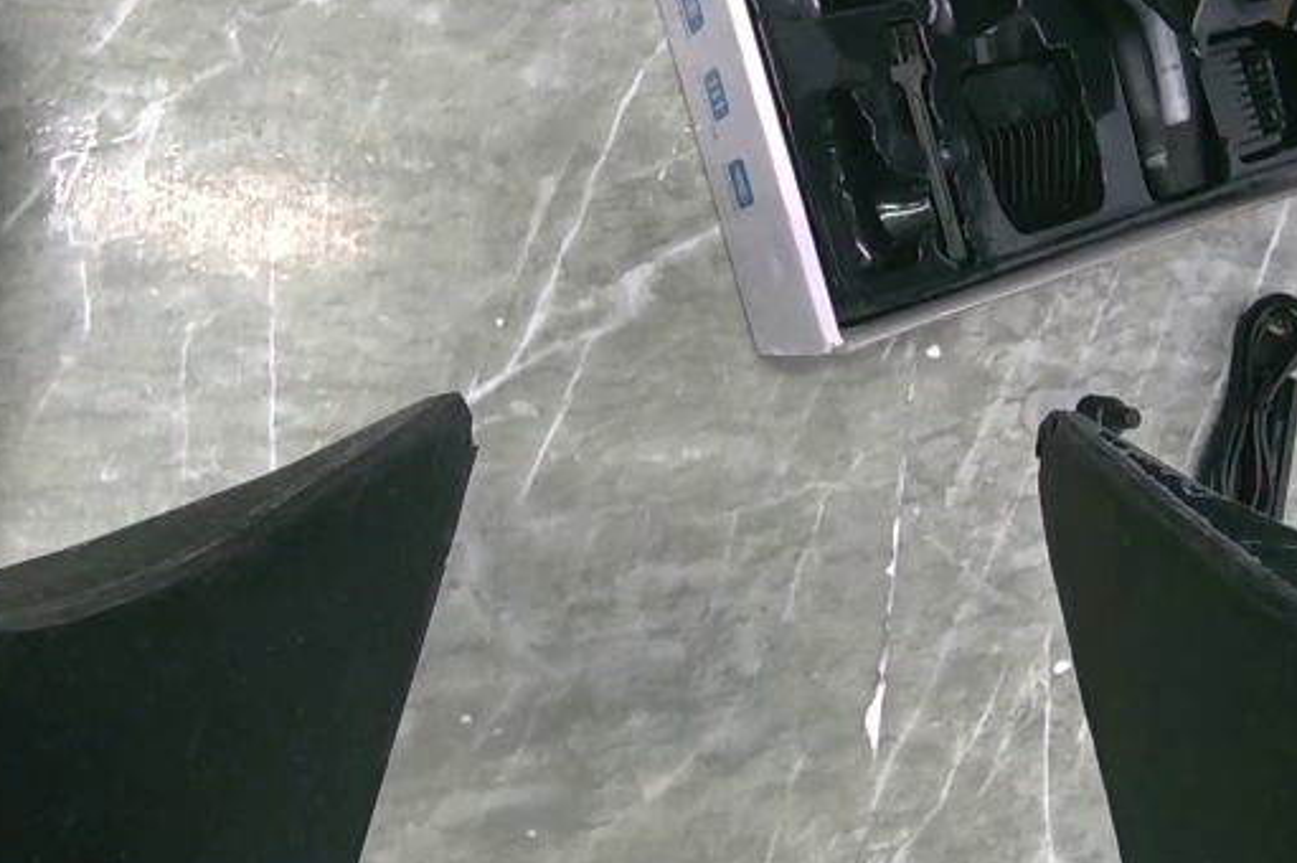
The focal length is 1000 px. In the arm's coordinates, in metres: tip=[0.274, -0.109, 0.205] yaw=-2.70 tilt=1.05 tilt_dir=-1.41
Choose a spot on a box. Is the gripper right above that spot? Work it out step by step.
Box: pixel (724, 46)
Spot straight below the gripper: (515, 416)
Error right in the image: about 0.048 m
Error up in the image: about 0.113 m
Image right, in the arm's axes = (cos(yaw), sin(yaw)) = (cos(-2.70), sin(-2.70)) = (-0.904, -0.427)
Image up, in the arm's axes = (-sin(yaw), cos(yaw)) = (0.427, -0.904)
Move = error right * image right + error up * image up = 0.048 * (-0.904, -0.427) + 0.113 * (0.427, -0.904) = (0.005, -0.123) m
Goal = tip + move = (0.274, -0.109) + (0.005, -0.123) = (0.279, -0.232) m
Length of the move = sqrt(0.005^2 + (-0.123)^2) = 0.123 m
Lined up (within 0.02 m)? 0.123 >= 0.02, so no
